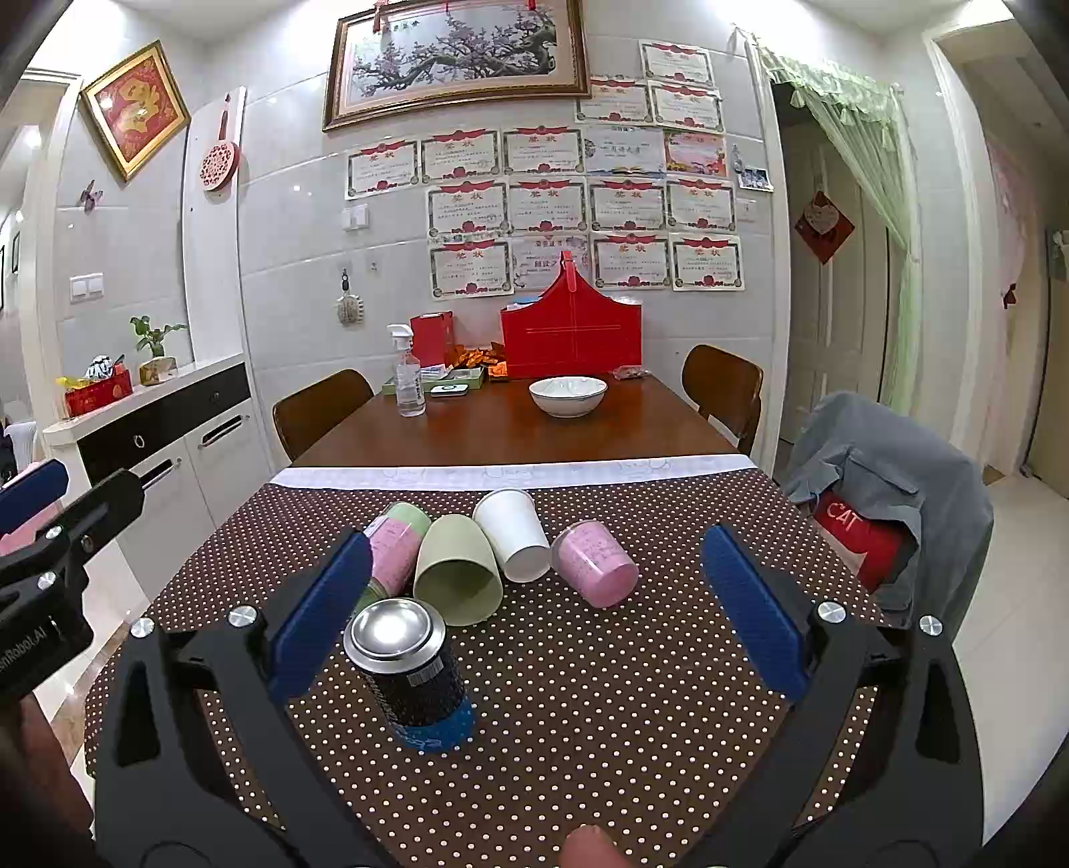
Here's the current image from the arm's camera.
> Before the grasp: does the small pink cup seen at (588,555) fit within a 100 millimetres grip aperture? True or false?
True
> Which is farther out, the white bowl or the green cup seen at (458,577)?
The white bowl
